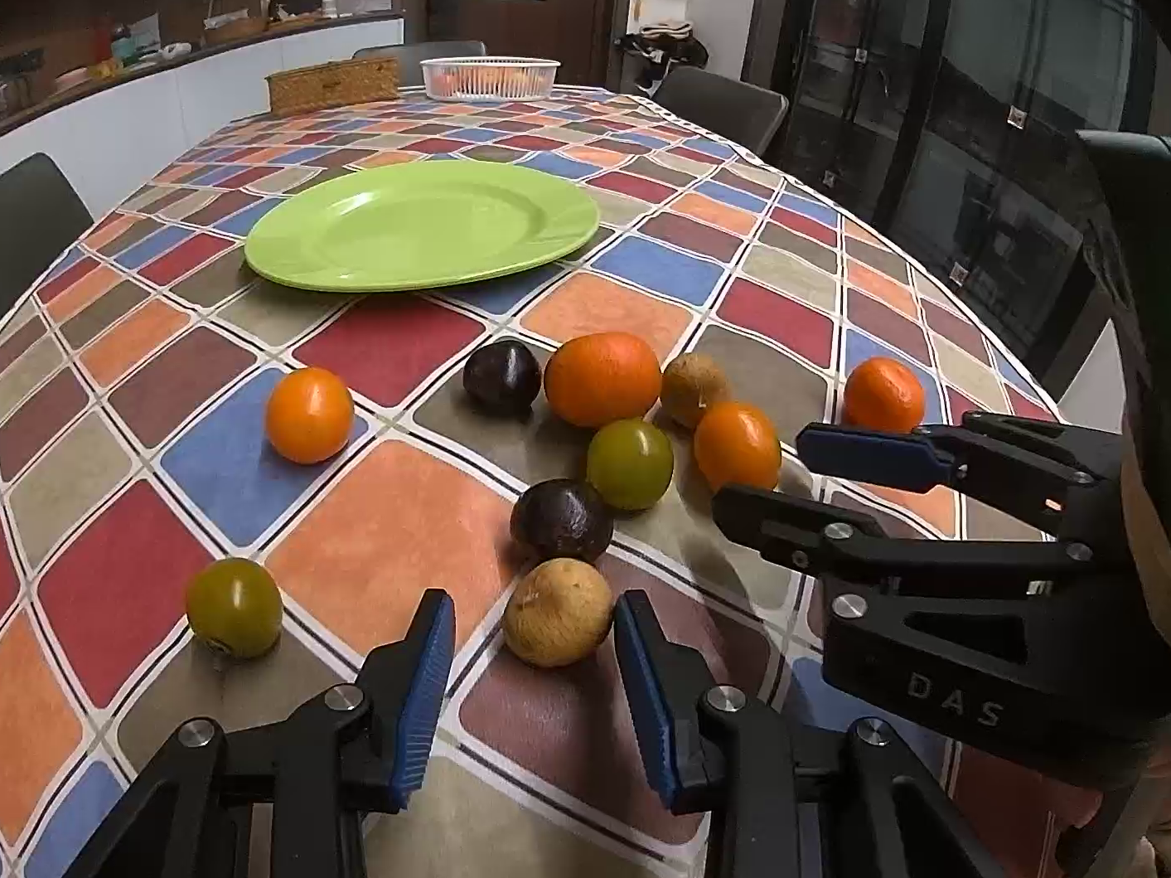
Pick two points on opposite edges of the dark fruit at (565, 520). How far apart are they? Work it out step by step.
Physical size ~ 2.9 cm
Edge pixels: (510, 520), (614, 520)
Size in pixels = 614 - 510 = 104 px
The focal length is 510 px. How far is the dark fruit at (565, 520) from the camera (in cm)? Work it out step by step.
Depth = focal length * physical size / size in pixels = 510 * 2.9 / 104 = 14.2 cm
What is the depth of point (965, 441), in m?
0.116
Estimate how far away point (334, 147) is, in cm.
46.9
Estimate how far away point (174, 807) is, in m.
0.048
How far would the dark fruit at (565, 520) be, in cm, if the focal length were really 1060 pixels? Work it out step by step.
Depth = focal length * physical size / size in pixels = 1060 * 2.9 / 104 = 29.6 cm
